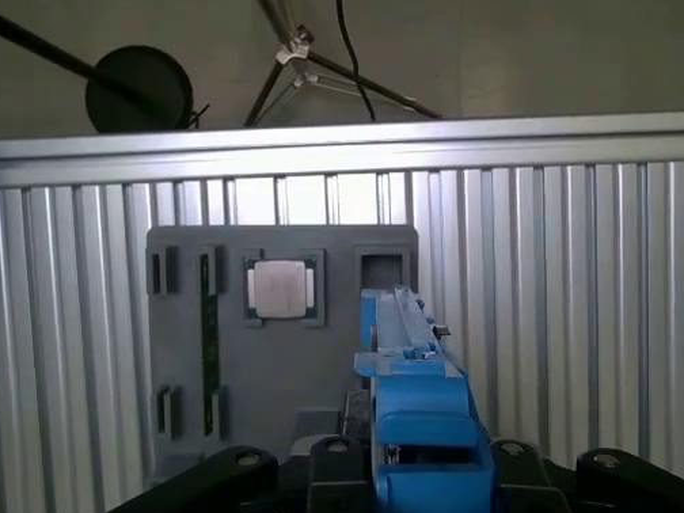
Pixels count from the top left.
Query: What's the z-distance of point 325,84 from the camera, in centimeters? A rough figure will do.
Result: 114cm
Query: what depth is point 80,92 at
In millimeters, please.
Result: 1225mm
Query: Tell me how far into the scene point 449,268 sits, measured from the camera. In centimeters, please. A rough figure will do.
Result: 42cm
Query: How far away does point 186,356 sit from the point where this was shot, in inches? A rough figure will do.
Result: 16in
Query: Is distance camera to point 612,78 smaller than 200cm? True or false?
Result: true
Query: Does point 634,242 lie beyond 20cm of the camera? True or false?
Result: true
